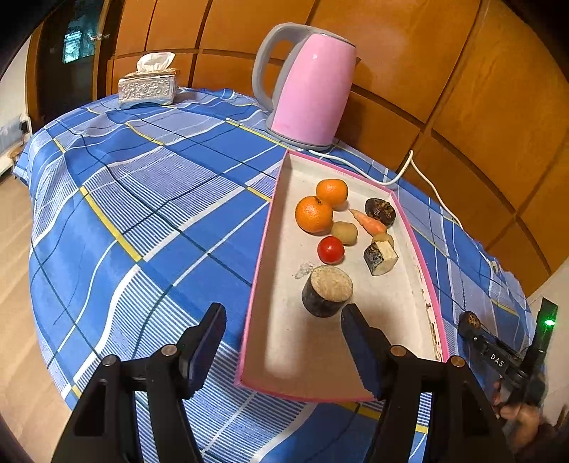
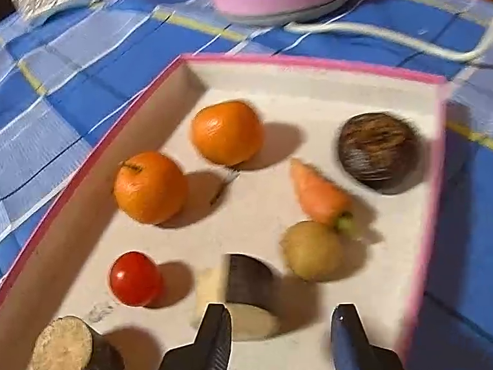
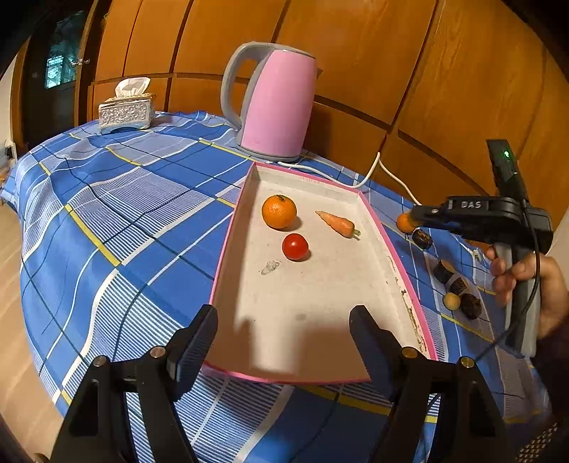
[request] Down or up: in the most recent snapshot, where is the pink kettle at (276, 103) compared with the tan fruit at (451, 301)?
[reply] Up
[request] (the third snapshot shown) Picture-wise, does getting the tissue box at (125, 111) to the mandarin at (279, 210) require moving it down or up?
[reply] Down
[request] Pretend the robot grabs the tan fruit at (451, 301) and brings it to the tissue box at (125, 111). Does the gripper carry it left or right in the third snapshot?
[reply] Left
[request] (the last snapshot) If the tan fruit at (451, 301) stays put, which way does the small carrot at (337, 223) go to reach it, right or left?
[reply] Right
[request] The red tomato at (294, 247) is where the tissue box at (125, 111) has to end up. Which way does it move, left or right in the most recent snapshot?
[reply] Right
